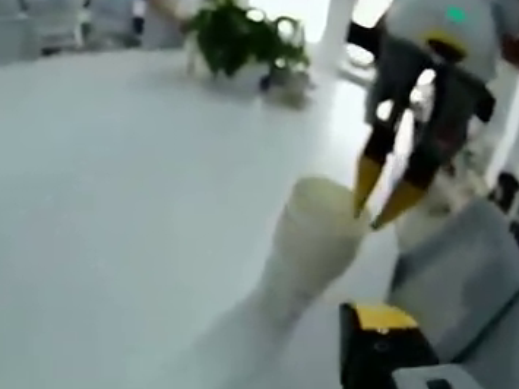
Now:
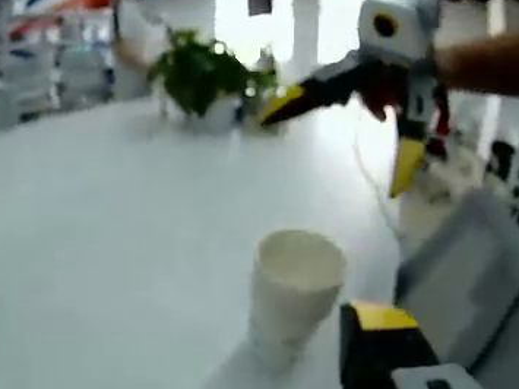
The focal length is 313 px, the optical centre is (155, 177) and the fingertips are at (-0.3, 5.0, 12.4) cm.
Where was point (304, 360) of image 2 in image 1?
[301, 329]
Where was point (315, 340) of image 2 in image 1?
[311, 310]
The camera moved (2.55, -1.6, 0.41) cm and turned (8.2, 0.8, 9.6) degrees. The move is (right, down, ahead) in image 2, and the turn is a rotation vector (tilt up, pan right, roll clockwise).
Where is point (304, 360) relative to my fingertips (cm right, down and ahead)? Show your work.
Match in image 1: (301, 329)
Lens distortion: large, but it has little effect on this depth
With the camera's turn undone = (301, 329) rotated by (-8.2, -0.8, -9.6) degrees = (336, 358)
Shift in x = 336 - 304 = 32 px
Pixels from centre = 336 - 155 = 181 px
Depth = (focal length * move right - pixels from centre * move ahead) / shift = (313 * 2.55 - 181 * 0.41) / 32 = (798.15 - 74.21) / 32 = 723.94 / 32 = 22.6 cm
Right of the camera ~ 13.7 cm
Down from the camera ~ 16.8 cm
Offset = (right, down, depth) - fingertips = (13.7, 16.8, 22.6) - (-0.3, 5.0, 12.4) = (14.0, 11.8, 10.2) cm
Between the fingers? no
